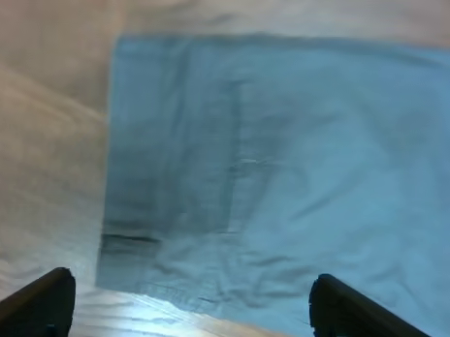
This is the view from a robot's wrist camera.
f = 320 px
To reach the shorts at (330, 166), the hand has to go right.
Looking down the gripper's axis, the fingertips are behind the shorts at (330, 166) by 19.2 cm.
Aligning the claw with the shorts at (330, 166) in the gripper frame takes 12.4 cm right and 4.7 cm down.
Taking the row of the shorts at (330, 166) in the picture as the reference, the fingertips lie below it.
